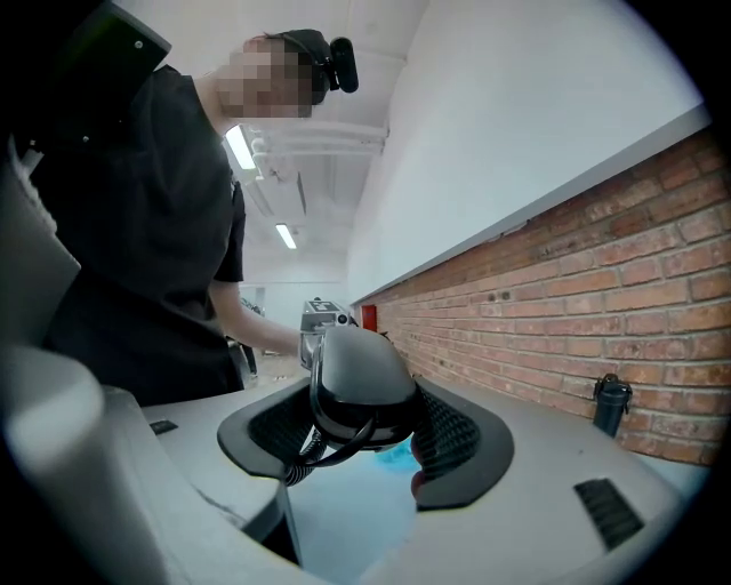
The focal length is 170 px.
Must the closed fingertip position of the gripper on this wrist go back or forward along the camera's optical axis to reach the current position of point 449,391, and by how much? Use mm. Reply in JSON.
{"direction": "back", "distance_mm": 29}

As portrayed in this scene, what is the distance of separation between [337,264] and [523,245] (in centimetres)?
431.7

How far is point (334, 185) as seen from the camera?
7.314 feet

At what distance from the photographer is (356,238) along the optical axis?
284.5 centimetres

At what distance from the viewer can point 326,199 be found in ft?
8.295

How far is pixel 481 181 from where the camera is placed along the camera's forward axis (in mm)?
456

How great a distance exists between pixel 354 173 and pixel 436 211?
184.7 centimetres

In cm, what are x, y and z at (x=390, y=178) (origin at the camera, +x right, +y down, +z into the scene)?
(19.6, -94.5, 125.0)

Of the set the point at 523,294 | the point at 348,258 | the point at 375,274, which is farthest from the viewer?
the point at 348,258

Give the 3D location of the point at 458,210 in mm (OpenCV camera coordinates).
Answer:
(361, -328, 591)

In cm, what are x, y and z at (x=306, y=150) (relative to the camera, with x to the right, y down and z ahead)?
(-57.1, -139.9, 134.1)

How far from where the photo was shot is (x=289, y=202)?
7.934 ft

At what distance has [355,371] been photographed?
93mm

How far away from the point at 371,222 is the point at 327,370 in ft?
6.465

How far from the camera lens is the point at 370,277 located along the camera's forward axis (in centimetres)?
200.1

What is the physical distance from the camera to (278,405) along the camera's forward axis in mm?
70

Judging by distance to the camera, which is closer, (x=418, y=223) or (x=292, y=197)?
(x=418, y=223)

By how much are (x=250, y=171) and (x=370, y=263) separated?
5.872 feet

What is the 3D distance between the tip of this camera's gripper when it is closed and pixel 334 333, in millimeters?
32

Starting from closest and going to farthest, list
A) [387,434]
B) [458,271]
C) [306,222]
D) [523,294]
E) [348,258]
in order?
1. [387,434]
2. [523,294]
3. [458,271]
4. [306,222]
5. [348,258]

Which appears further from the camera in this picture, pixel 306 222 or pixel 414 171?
pixel 306 222

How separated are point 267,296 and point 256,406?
4.630m

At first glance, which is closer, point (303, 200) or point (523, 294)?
point (523, 294)

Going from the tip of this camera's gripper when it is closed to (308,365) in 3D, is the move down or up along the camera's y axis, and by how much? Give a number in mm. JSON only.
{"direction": "down", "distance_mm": 59}

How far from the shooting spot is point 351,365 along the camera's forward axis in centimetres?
9.5

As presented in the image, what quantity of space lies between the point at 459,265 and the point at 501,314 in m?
0.319

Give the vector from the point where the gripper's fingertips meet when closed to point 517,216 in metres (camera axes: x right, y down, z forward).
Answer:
(0.452, -0.283, 0.279)
